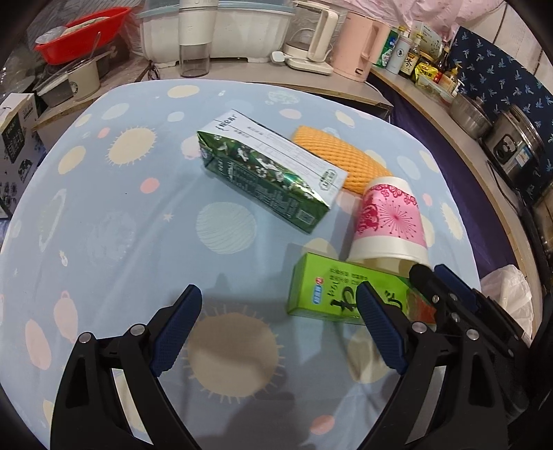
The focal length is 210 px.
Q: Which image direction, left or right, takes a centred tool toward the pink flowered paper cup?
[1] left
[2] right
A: 2
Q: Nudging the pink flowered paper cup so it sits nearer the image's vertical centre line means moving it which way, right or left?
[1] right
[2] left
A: 2
